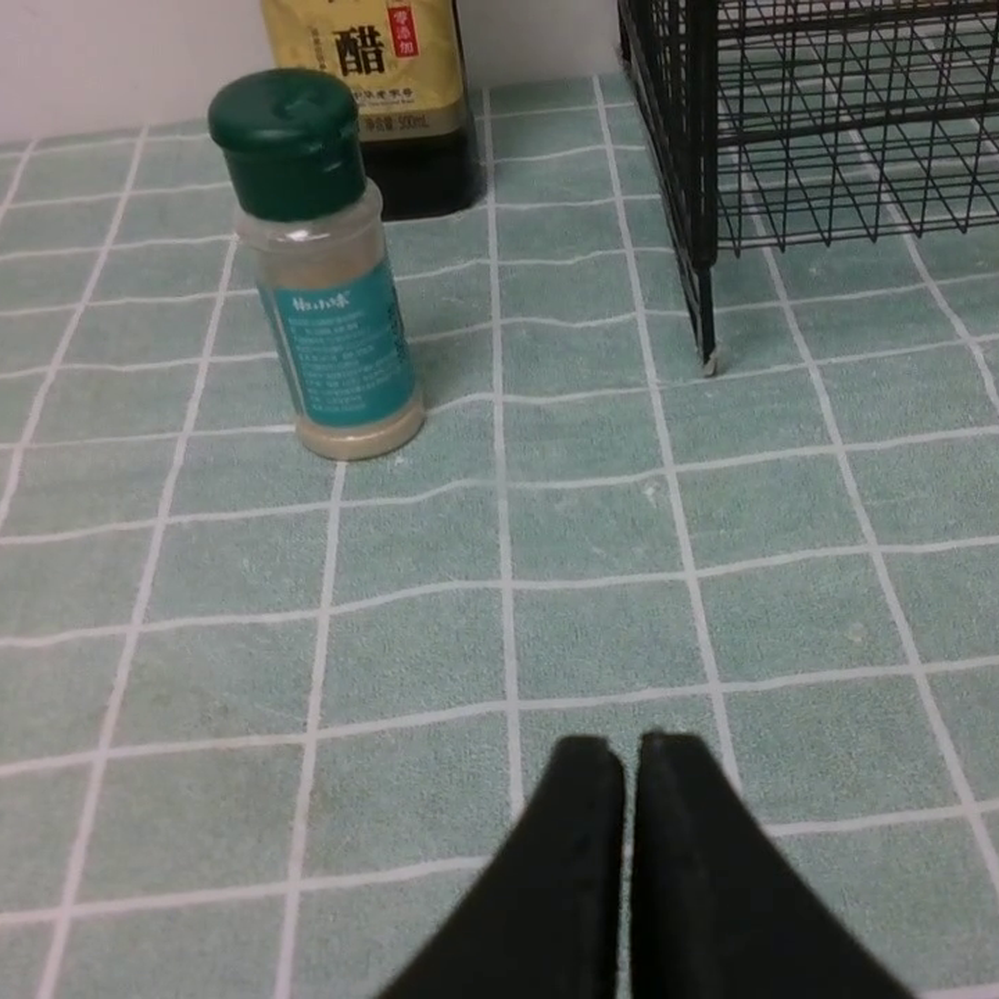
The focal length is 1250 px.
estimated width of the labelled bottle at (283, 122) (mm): 34
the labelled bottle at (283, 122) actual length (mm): 108
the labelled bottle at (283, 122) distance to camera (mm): 303
